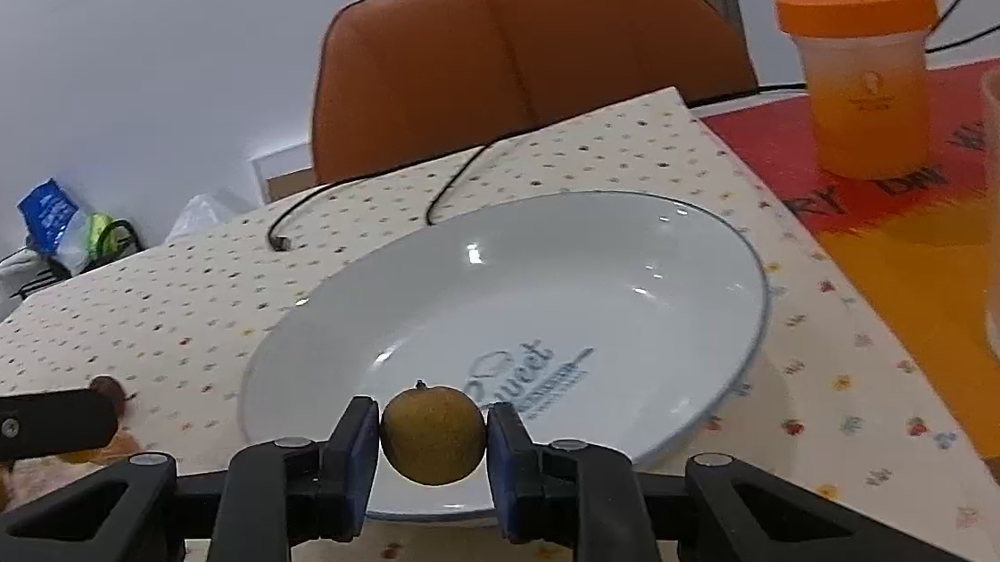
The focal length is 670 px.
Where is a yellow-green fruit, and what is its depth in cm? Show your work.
Pixel: (434, 432)
Opposite edges: (424, 483), (441, 387)
Size in the image = √((441 − 424)² + (483 − 387)²) = 97 px
True size ≈ 2.0 cm
Distance = focal length × true size ÷ size in the image = 670 × 2.0 ÷ 97 = 13.8 cm
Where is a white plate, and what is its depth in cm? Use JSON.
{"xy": [613, 315], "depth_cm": 28.0}
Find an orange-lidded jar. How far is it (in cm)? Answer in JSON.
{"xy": [861, 34], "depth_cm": 28.3}
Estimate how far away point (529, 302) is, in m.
0.310
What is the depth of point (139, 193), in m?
1.913
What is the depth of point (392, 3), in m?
0.688
